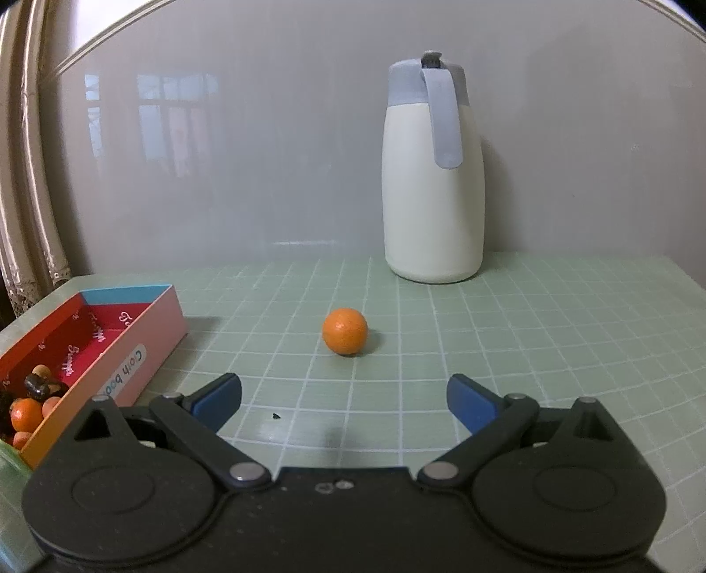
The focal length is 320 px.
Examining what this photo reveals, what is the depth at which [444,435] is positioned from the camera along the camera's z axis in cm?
19.2

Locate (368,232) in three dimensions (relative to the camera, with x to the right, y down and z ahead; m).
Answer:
(0.034, -0.106, 0.496)

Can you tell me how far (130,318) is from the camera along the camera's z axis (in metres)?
0.331

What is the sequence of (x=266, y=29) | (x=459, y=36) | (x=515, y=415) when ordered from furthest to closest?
1. (x=266, y=29)
2. (x=459, y=36)
3. (x=515, y=415)

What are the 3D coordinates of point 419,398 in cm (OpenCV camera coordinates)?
(5.3, 7.1, 22.6)

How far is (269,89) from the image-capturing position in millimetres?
415

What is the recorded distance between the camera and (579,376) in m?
0.213

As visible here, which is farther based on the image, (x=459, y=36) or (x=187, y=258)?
(x=187, y=258)

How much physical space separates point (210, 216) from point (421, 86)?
0.404m

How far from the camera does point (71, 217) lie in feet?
1.870

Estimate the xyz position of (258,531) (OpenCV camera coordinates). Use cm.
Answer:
(-1.4, 3.6, 4.1)

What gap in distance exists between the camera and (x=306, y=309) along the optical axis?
1.187 ft

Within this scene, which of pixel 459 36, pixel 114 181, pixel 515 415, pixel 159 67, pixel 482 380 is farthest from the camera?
pixel 114 181

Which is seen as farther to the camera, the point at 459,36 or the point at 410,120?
the point at 459,36

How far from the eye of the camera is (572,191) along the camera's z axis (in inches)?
16.11

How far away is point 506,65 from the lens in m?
0.345

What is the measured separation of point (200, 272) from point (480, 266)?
0.428 meters

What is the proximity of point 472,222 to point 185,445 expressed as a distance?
1.195 feet

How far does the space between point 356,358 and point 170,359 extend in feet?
0.610

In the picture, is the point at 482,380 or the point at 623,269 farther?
the point at 623,269

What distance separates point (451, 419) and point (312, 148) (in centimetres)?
41.5

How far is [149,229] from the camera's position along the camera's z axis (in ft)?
1.814

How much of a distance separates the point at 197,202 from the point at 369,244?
0.309m
